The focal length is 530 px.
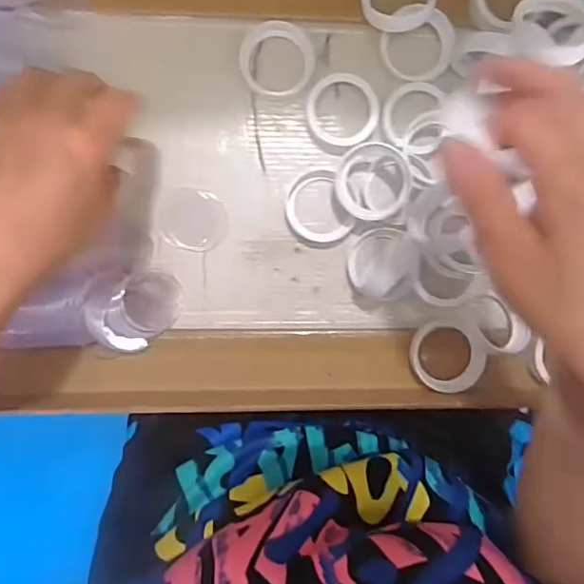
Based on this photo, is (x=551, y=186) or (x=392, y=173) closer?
(x=551, y=186)

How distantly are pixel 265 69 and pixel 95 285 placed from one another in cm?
20.2

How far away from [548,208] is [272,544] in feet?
0.663

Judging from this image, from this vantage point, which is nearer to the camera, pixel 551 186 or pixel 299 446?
pixel 551 186

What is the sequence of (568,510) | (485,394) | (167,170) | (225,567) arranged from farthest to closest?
(167,170)
(485,394)
(568,510)
(225,567)

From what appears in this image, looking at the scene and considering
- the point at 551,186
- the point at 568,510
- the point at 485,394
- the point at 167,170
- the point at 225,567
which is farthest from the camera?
the point at 167,170

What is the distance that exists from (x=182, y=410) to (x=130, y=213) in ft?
0.513

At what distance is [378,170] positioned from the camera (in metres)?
0.394

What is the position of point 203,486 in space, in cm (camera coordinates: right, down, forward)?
(-6.3, 14.0, 39.3)

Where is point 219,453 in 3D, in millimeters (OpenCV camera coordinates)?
(-54, 121, 408)

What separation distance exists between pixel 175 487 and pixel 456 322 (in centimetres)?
24.1

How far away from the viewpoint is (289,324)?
40.8 centimetres

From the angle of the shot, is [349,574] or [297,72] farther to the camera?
[297,72]

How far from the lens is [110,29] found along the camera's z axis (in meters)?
0.385

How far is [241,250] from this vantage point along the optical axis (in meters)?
0.403

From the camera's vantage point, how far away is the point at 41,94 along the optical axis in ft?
0.921

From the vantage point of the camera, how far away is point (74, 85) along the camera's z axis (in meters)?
0.292

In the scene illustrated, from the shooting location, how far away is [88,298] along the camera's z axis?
37.7 cm

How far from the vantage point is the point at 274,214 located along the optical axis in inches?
15.77

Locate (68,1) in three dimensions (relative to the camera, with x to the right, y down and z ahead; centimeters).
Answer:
(-15.8, -20.6, 37.4)

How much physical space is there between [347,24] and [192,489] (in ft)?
1.200

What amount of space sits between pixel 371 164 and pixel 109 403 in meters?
0.265

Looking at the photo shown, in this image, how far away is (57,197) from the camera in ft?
0.890
